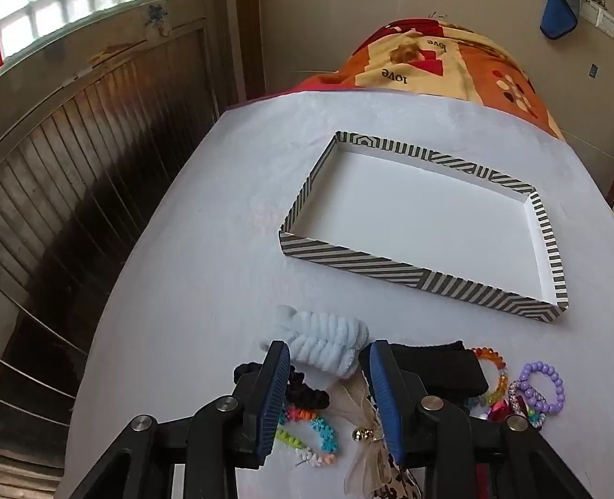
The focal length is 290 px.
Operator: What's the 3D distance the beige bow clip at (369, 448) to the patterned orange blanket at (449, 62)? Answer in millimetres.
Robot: I'd say 726 millimetres.
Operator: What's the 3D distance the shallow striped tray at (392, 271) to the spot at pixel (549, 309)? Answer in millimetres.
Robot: I'd say 187 millimetres.
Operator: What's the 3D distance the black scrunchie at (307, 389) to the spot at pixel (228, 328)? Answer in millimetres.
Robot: I'd say 102 millimetres.
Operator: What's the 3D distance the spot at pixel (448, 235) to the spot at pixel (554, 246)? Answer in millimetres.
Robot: I'd say 153 millimetres.
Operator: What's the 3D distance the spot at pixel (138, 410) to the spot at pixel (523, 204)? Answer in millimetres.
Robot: I'd say 578 millimetres.
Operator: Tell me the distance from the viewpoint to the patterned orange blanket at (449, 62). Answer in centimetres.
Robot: Depth: 50.5 centimetres.
